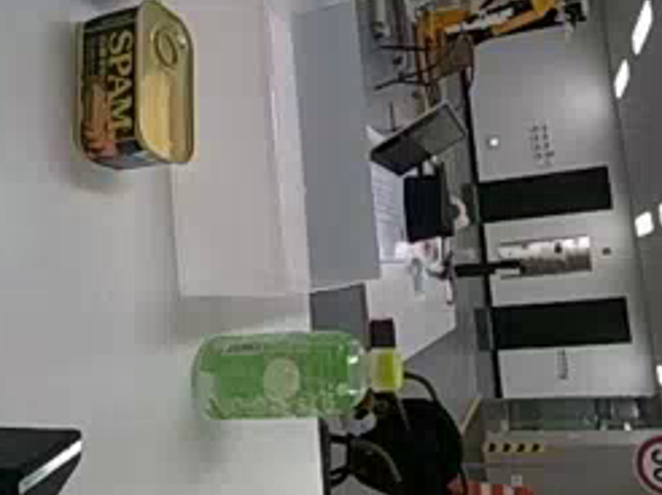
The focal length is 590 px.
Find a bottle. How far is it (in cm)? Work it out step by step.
Position in the image: (286, 372)
Edge pixels: (194, 379), (401, 370)
Size in pixels = sqrt((401 - 194)^2 + (379 - 370)^2) = 207 px
Physical size ≈ 15.5 cm
Depth = focal length * physical size / size in pixels = 590 * 15.5 / 207 = 44.2 cm
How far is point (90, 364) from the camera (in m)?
0.34
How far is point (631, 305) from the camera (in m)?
7.47
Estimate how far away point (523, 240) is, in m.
7.74
